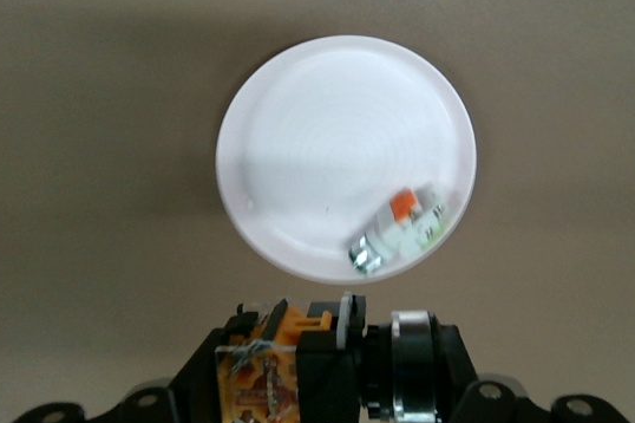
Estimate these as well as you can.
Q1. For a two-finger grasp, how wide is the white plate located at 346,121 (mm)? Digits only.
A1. 185

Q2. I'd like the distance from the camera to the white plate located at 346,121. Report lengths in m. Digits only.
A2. 0.329

